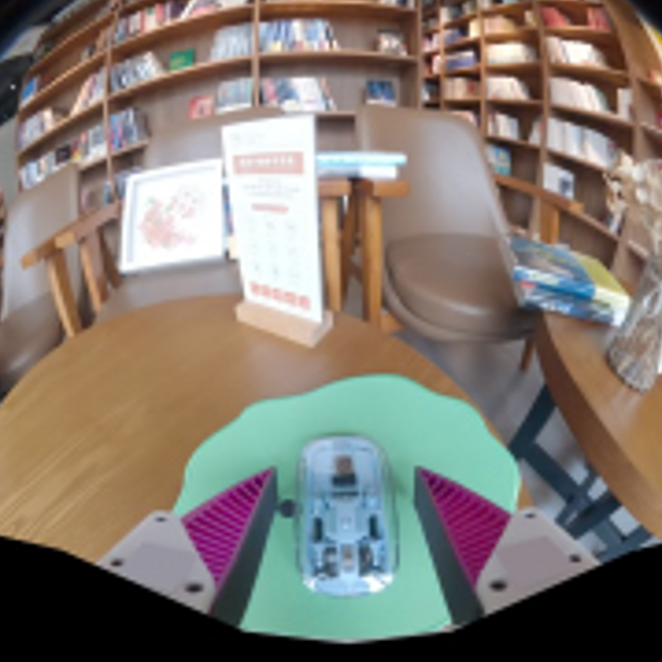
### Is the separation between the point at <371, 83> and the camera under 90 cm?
Nope

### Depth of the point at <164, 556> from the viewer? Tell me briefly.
Roughly 7.0 cm.

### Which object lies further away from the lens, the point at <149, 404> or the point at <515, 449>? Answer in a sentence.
That's the point at <515, 449>.

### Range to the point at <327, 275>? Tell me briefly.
70.7 cm, roughly.

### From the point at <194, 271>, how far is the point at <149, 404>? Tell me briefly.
roughly 52.3 cm

